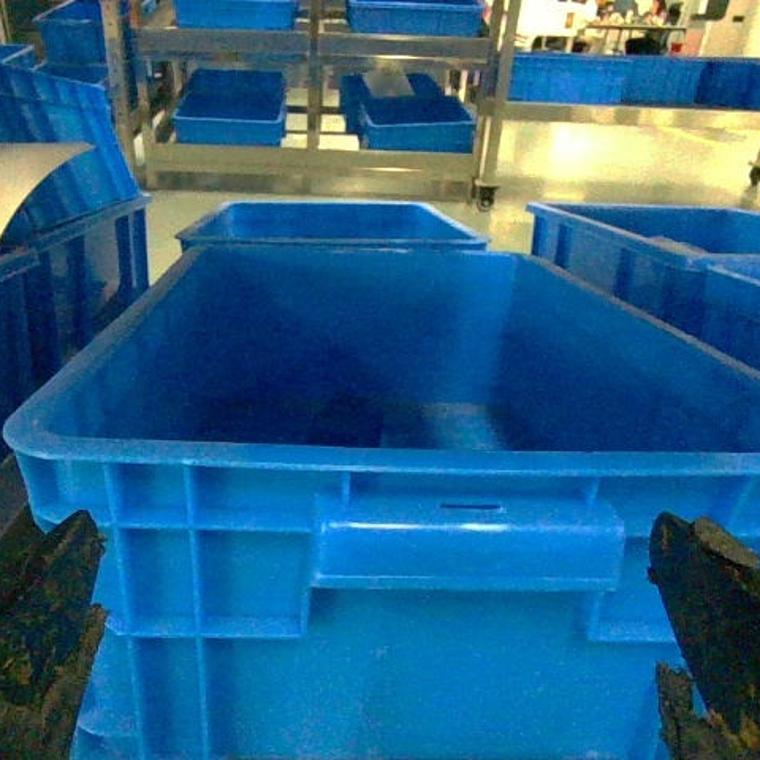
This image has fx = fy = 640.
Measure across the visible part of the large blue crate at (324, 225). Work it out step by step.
Actual size ≈ 32.1 cm
Edge pixels: (189, 226), (463, 225)
Size in the image = √((463 − 189)² + (226 − 225)²) = 274 px
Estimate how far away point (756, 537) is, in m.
0.221
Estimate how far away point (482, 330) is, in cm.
61.9
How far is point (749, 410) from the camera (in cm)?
29.2
